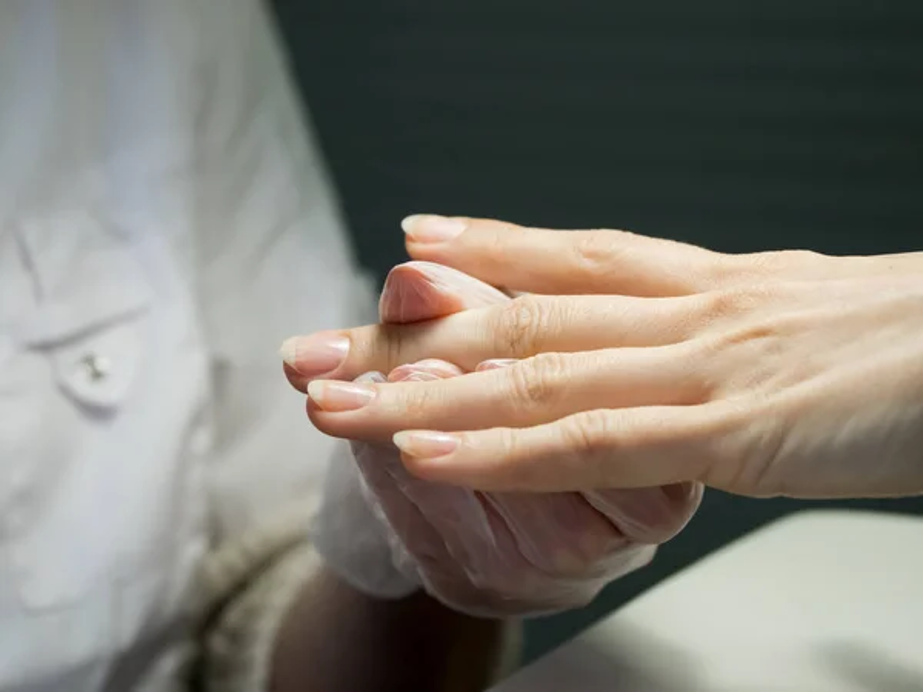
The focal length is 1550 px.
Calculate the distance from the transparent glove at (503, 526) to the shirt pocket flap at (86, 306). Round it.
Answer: Close to 16 cm.
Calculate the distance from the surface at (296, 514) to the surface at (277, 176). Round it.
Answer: Close to 12 cm.
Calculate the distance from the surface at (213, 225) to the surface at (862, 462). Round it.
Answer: Close to 26 cm.
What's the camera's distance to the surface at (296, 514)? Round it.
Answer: Maybe 48 cm.
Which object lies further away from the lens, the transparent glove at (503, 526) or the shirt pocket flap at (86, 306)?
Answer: Farther: the shirt pocket flap
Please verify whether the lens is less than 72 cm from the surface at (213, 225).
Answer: yes
